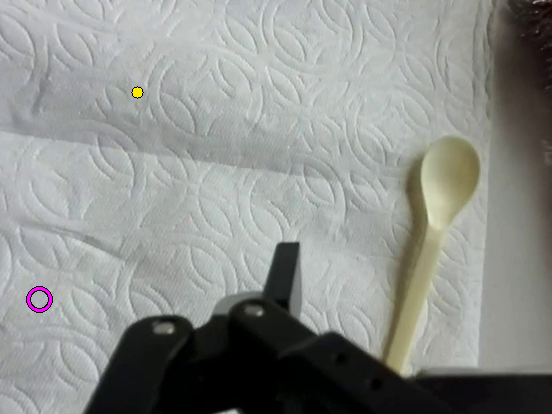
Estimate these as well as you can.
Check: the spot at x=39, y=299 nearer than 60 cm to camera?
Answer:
Yes
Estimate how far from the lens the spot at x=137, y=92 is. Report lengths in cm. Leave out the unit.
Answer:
27.6
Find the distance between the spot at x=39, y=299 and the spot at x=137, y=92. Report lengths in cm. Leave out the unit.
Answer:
11.2
